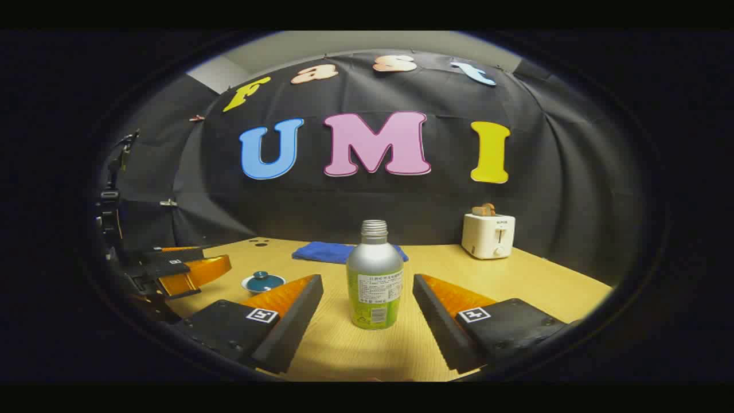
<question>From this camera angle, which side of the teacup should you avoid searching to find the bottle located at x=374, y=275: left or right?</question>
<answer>left</answer>
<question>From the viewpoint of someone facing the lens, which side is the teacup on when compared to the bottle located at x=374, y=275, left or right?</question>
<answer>right</answer>
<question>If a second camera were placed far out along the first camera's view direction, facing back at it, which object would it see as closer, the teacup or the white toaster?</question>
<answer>the white toaster</answer>
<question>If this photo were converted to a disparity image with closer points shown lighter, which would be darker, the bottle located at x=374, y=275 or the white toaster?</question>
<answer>the white toaster</answer>
